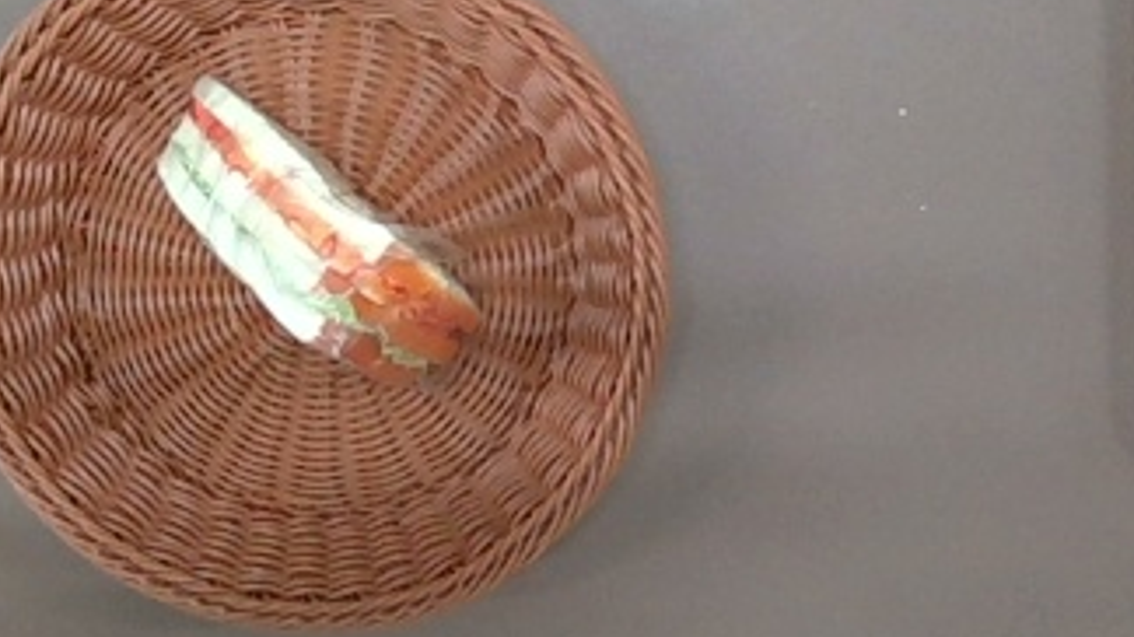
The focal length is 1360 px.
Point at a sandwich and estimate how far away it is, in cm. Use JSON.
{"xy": [320, 232], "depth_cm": 48.1}
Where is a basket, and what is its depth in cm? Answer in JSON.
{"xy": [61, 411], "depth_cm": 58.3}
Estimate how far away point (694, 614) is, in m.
0.634
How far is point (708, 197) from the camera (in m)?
0.592
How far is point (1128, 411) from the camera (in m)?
0.616
